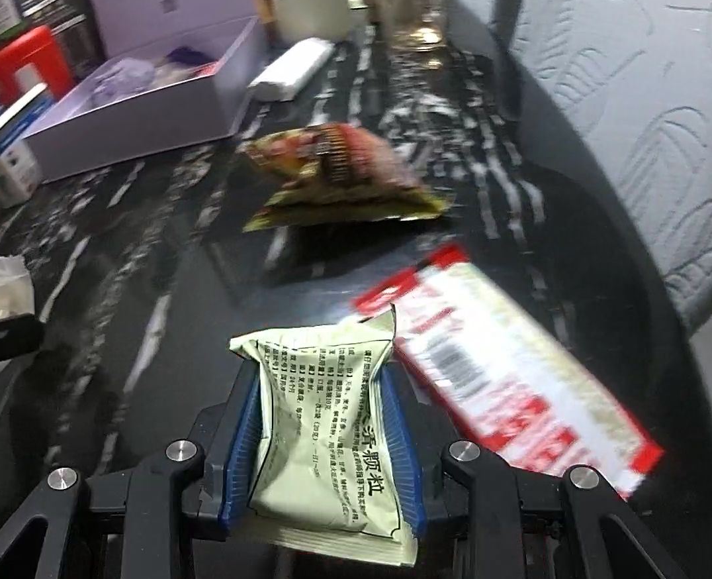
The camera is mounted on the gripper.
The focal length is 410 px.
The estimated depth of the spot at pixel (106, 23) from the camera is 37.9 centimeters.
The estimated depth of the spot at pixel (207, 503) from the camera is 6.5 centimeters.
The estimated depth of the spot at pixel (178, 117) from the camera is 28.8 centimeters.
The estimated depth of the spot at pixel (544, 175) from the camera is 23.4 centimeters.
